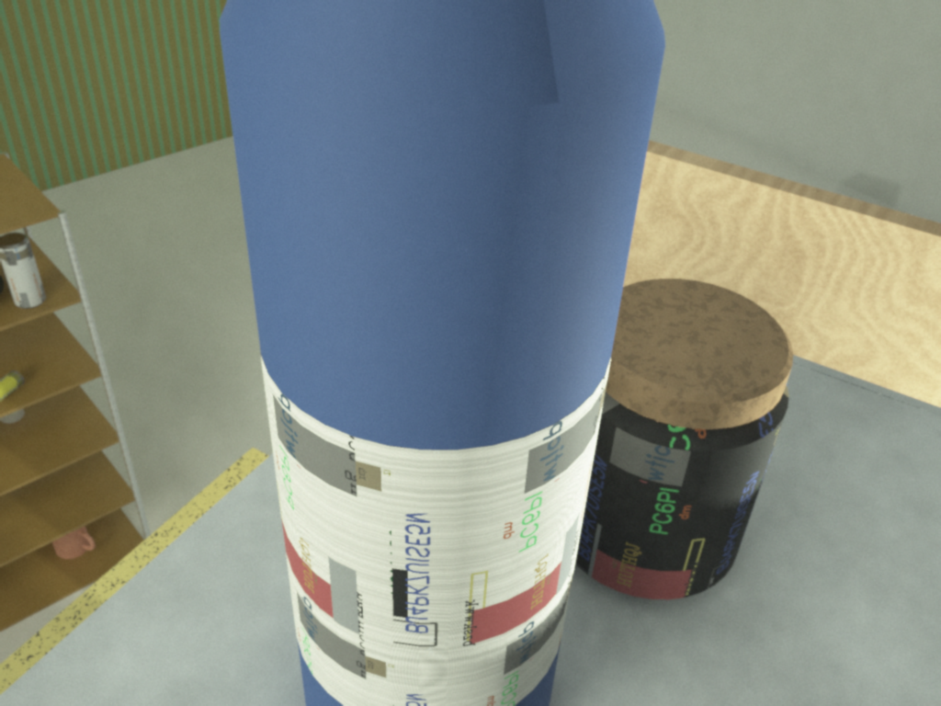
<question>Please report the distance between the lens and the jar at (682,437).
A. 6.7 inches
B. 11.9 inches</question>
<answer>B</answer>
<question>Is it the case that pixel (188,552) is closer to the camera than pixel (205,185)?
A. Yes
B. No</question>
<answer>A</answer>
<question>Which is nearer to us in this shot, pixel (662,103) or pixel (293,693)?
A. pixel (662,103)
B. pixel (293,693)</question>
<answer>B</answer>
